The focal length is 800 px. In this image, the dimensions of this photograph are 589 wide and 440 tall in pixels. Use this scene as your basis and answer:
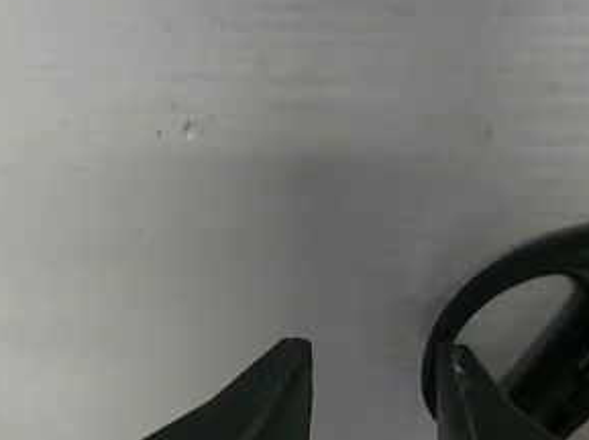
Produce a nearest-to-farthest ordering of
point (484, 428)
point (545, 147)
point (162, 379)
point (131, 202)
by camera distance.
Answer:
1. point (484, 428)
2. point (545, 147)
3. point (131, 202)
4. point (162, 379)

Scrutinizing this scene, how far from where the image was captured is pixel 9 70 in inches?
6.19

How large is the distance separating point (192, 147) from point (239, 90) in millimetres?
15

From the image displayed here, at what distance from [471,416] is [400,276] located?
6.5 cm

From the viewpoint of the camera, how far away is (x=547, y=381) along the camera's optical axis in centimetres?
16.5

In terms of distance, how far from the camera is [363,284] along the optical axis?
0.545 ft

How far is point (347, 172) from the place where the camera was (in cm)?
15.5

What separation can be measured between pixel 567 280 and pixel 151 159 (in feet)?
0.281

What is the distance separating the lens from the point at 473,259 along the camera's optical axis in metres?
0.159

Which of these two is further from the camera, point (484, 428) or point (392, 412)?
point (392, 412)

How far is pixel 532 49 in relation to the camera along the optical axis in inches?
5.43

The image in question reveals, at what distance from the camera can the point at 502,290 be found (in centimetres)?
15.7

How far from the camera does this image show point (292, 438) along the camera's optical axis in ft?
0.397

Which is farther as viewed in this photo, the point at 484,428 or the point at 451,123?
the point at 451,123

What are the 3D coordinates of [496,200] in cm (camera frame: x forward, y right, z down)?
(15.2, 3.9, -0.4)

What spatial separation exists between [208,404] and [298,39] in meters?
0.067

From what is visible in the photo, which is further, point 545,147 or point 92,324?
point 92,324

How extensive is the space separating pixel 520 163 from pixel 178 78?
0.214 feet

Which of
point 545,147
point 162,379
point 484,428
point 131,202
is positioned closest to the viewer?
point 484,428

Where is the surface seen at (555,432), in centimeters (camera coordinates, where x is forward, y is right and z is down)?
(16.9, 5.8, 4.7)

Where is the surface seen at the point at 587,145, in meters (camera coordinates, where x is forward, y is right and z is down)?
(0.144, 0.054, -0.014)

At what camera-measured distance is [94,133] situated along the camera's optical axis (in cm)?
16.0

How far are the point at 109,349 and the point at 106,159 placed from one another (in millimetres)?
47
